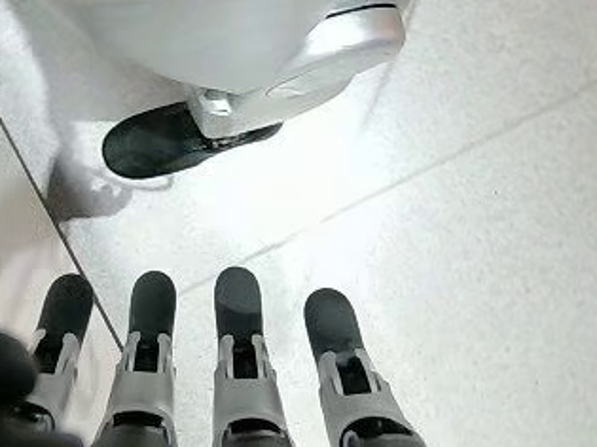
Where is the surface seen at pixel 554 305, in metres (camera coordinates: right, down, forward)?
(0.233, 0.077, 0.603)

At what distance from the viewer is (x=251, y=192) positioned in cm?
54.2

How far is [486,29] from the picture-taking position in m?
0.57

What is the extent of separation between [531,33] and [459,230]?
0.19m

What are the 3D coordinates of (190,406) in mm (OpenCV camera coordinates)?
(-104, 178, 546)

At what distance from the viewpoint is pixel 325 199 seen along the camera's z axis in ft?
1.82

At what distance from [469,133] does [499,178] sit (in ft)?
0.17

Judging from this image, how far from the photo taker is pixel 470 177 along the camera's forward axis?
0.58 meters

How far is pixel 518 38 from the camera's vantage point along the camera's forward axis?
1.896 feet

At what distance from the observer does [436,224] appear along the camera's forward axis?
0.58m

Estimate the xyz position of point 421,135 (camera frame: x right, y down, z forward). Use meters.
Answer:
(0.111, -0.084, 0.568)

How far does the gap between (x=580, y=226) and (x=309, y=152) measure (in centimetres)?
26.1

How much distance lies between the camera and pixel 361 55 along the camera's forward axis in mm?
264

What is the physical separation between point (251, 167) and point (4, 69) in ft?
0.82

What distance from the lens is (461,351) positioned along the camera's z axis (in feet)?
1.94

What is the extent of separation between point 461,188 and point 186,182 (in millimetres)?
258

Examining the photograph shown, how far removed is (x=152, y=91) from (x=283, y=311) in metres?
0.24

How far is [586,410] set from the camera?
61.5cm
